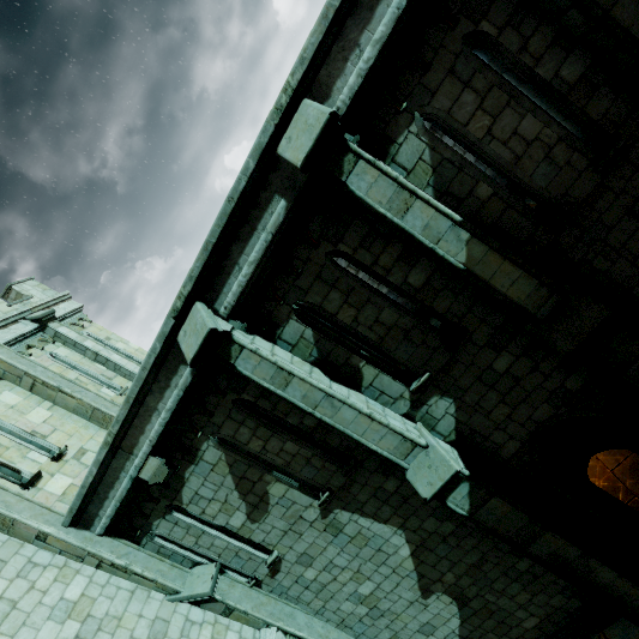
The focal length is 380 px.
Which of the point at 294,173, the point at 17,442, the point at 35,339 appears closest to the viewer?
the point at 294,173

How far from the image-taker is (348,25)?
4.94 metres

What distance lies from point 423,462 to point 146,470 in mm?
5172

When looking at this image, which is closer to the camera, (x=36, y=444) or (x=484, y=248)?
(x=484, y=248)

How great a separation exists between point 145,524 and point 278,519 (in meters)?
2.86

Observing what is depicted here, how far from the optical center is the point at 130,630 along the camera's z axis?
6875 mm

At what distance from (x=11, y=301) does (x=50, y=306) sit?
137cm

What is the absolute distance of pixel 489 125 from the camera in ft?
17.9

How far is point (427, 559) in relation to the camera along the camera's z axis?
777cm

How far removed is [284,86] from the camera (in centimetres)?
501

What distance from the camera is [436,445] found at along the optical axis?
21.2ft

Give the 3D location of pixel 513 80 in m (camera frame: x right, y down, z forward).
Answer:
(2.66, -3.24, 5.50)

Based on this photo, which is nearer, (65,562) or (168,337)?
(168,337)

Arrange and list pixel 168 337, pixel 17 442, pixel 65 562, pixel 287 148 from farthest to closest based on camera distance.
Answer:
pixel 17 442
pixel 65 562
pixel 168 337
pixel 287 148

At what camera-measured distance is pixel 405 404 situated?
6822 millimetres

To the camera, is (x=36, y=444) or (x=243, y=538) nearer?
(x=243, y=538)

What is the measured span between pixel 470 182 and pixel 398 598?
8.48m

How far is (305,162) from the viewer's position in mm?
4826

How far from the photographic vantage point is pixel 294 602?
844 centimetres

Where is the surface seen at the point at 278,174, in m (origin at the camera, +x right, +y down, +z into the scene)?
(-0.57, -2.01, 5.47)

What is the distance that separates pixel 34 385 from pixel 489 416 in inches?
449

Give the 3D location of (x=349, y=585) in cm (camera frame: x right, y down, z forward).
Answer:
(67, 588, 815)

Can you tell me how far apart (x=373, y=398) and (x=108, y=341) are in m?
11.5
